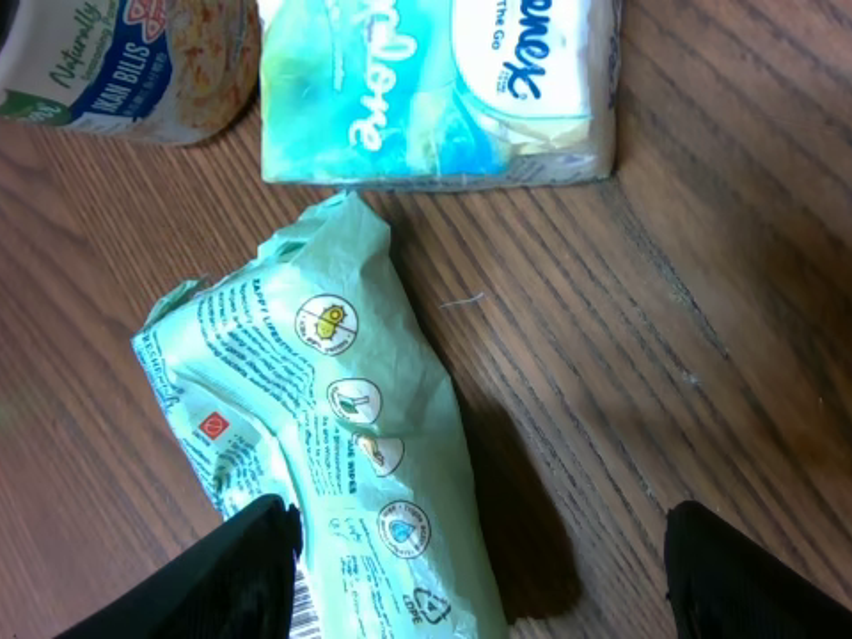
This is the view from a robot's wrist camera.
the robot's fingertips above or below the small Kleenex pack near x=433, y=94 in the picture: Below.
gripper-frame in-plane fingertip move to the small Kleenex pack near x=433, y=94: Left by 0.011 meters, then up by 0.064 meters.
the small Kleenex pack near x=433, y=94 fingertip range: 0.078 meters.
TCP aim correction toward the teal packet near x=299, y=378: Left by 0.044 meters, then up by 0.004 meters.
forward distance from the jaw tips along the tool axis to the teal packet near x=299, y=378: 0.041 meters.
